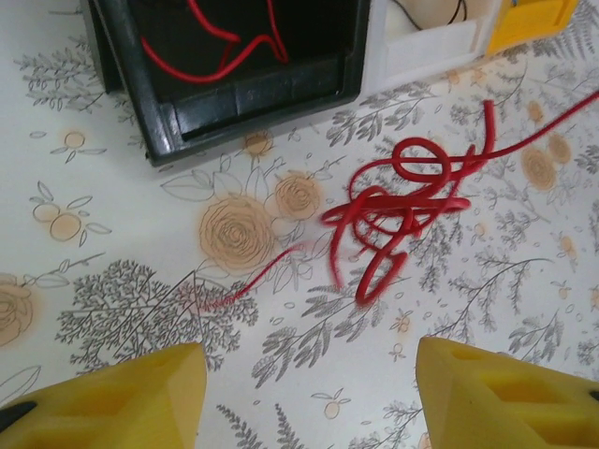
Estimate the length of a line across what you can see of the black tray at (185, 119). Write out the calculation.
Actual size ≈ 12.9 cm
Opposite edges: (103, 82), (360, 82)
Size in the image = 360 - 103 = 257 px
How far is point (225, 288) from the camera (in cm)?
18.2
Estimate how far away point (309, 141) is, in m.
0.221
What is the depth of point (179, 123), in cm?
15.2
